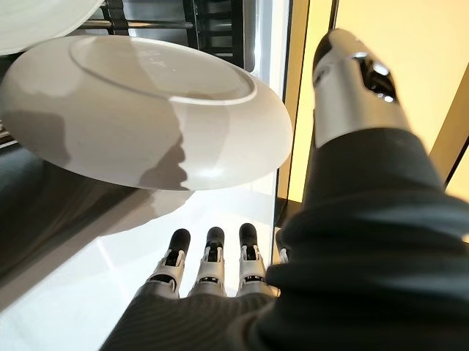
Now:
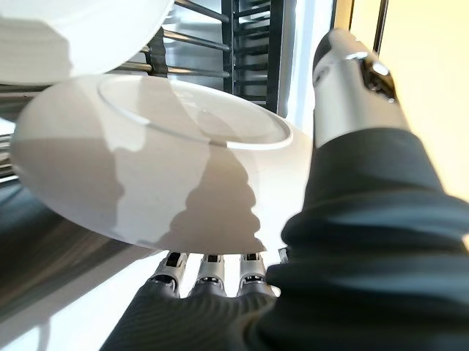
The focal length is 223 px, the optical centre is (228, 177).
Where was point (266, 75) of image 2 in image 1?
[230, 24]
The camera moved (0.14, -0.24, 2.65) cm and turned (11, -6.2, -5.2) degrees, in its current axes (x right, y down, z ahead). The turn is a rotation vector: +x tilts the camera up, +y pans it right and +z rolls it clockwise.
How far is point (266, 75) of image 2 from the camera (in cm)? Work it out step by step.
Match in image 1: (230, 24)
Lens distortion: small
With the camera's turn undone = (230, 24) rotated by (-11, 6.2, 5.2) degrees = (264, 81)
Disparity in y = 81 - 75 = 6 px, too small to triangulate
Depth ≈ 30.5 cm
